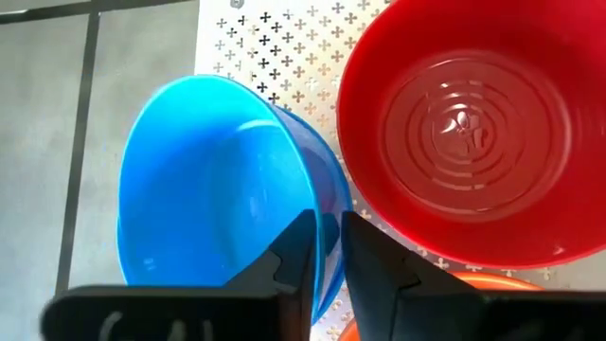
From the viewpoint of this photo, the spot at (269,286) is six centimetres away.
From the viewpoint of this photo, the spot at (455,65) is sixteen centimetres away.
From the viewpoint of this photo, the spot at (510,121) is fifteen centimetres away.
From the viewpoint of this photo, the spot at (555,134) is fourteen centimetres away.
